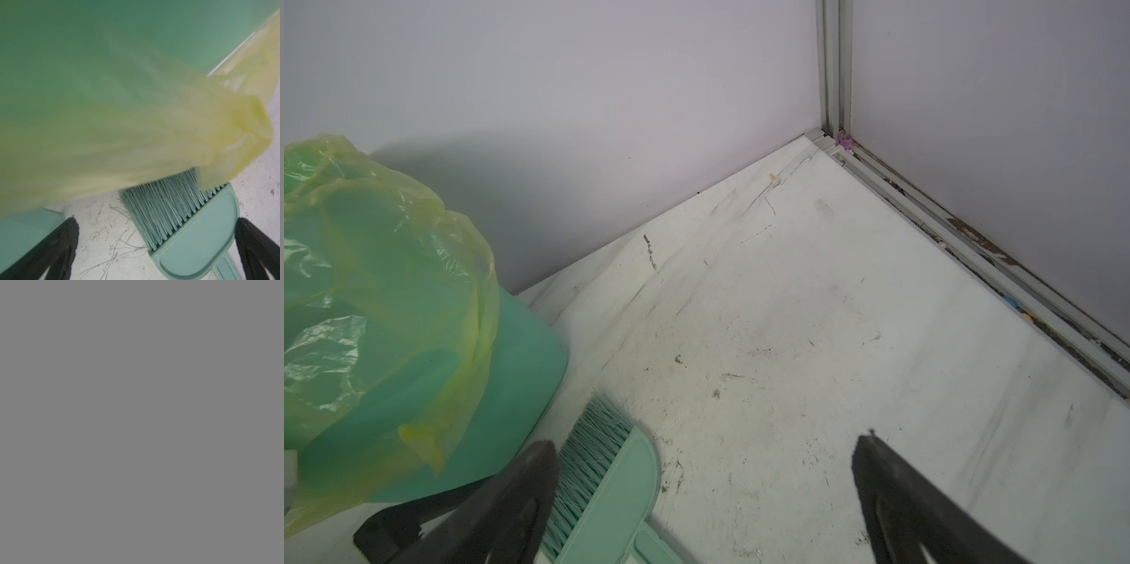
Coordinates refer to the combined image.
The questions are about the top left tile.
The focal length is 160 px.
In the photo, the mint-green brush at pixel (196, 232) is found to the right of the gripper.
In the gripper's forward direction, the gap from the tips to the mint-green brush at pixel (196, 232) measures 5.3 cm.
